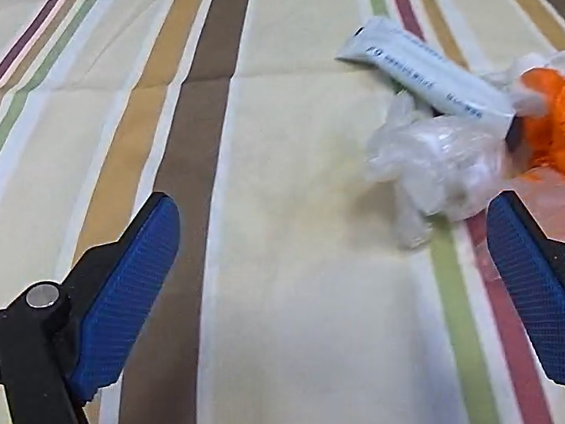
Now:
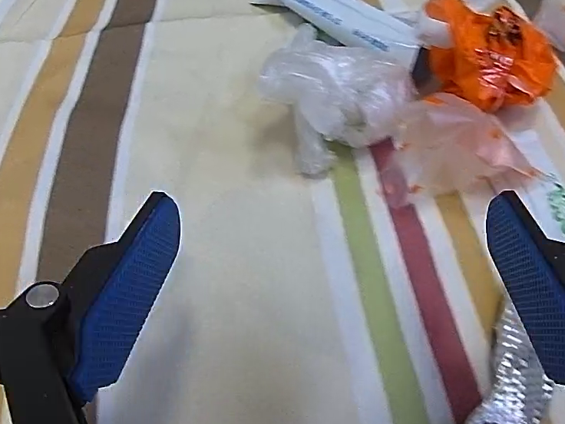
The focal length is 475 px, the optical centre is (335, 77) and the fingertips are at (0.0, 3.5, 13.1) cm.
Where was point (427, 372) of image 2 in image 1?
out of view
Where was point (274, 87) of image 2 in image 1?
[382, 166]
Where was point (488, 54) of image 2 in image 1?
out of view
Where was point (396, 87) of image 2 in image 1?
[494, 160]
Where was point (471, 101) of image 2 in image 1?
[564, 172]
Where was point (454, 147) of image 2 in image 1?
[555, 226]
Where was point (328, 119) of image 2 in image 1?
[433, 197]
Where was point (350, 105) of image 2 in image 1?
[452, 181]
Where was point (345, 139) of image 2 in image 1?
[445, 213]
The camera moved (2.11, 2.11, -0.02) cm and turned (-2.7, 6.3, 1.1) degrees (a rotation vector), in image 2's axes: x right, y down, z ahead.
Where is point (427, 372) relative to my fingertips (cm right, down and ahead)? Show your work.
Match in image 1: out of view, so can't triangulate
Depth ≈ 13.5 cm
Right of the camera ≈ 3.1 cm
Down from the camera ≈ 9.9 cm
From the fingertips = (right, down, depth) - fingertips = (3.1, 9.9, 13.5) - (0.0, 3.5, 13.1) = (3.1, 6.4, 0.4) cm
Between the fingers? no
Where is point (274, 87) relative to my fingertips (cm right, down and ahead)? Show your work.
Match in image 1: (382, 166)
Lens distortion: small
With the camera's turn undone = (382, 166) rotated by (2.7, -6.3, -1.1) degrees = (331, 142)
Parallax in x = 331 - 274 = 57 px
Pixels from centre = 331 - 335 = -4 px
Depth = (focal length · move right - pixels from centre · move ahead) / parallax = (475 · 2.11 - (-4) · (-0.02)) / 57 = (1002.25 - 0.08) / 57 = 1002.17 / 57 = 17.6 cm
Right of the camera = (x - centre x) · depth / focal length = (274 - 335) · 17.6 / 475 = -2.3 cm
Down from the camera = (y - centre y) · depth / focal length = (87 - 77) · 17.6 / 475 = 0.4 cm
From the fingertips = (right, down, depth) - fingertips = (-2.3, 0.4, 17.6) - (0.0, 3.5, 13.1) = (-2.3, -3.1, 4.5) cm
Between the fingers? no
